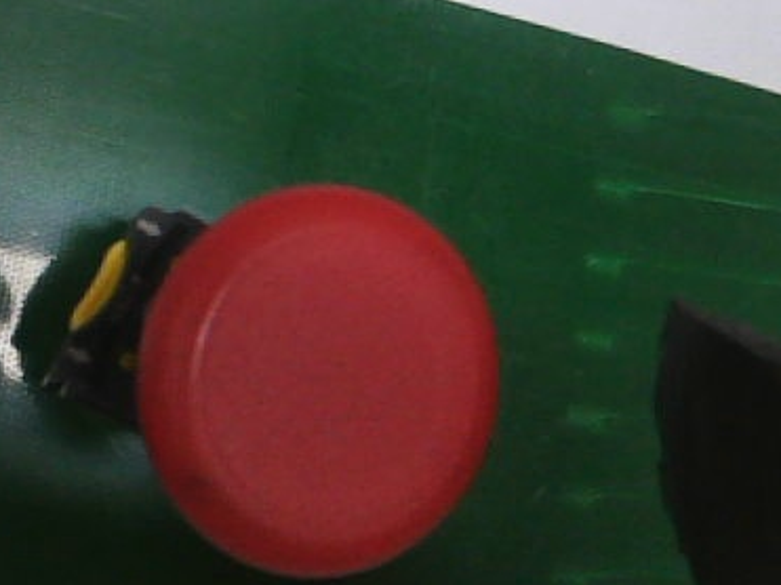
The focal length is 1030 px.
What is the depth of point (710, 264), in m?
0.209
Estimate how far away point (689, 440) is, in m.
0.100
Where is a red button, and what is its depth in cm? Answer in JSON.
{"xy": [318, 377], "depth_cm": 10.8}
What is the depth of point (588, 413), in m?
0.197
